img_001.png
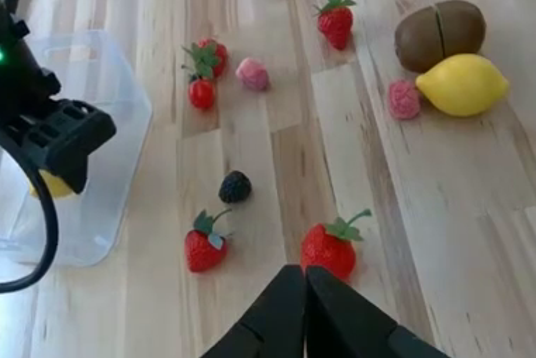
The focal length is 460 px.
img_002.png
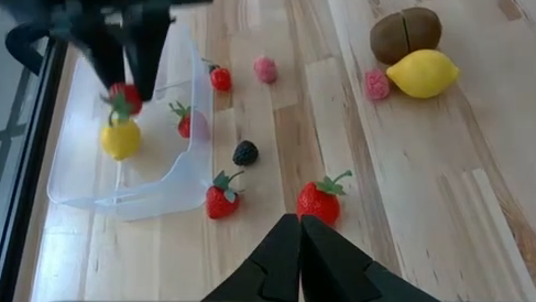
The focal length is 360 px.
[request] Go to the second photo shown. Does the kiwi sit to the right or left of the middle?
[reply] Right
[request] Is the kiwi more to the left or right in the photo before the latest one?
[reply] Right
